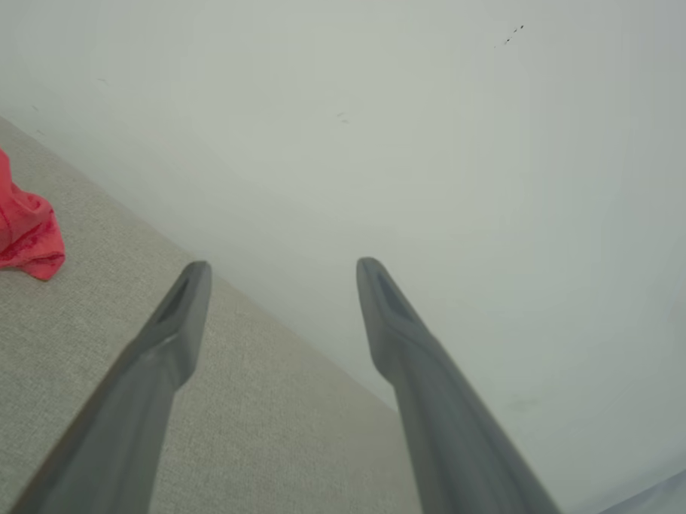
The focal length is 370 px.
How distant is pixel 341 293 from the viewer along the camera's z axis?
701mm

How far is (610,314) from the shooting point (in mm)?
792

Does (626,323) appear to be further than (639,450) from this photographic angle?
No

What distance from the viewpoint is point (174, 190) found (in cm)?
58.3

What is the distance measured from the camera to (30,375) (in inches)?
7.85

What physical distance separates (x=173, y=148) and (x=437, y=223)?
0.462 m

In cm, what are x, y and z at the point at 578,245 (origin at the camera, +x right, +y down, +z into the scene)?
(42.8, -2.1, 71.7)

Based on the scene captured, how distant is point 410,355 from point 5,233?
0.270 meters

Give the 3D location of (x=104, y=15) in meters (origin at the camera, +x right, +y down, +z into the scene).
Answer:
(-0.340, -0.348, 0.469)

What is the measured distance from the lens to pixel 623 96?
611 mm

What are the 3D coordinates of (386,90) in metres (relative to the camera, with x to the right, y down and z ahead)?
(0.066, -0.254, 0.564)

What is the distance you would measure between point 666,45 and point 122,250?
823mm

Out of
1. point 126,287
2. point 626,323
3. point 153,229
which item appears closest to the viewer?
point 126,287

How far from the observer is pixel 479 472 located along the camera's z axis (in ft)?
0.184

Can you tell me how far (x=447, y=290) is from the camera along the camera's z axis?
28.57 inches

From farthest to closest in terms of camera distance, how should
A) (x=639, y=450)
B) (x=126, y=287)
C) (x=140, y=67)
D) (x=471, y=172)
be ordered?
(x=639, y=450), (x=471, y=172), (x=140, y=67), (x=126, y=287)

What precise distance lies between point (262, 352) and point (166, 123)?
389 mm

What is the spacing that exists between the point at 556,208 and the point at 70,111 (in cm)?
82.3

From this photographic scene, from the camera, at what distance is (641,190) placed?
2.244ft

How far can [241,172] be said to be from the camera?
58.6 centimetres

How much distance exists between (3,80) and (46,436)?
23.40 inches

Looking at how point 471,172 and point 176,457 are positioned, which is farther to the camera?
point 471,172

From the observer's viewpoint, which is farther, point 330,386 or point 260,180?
point 260,180
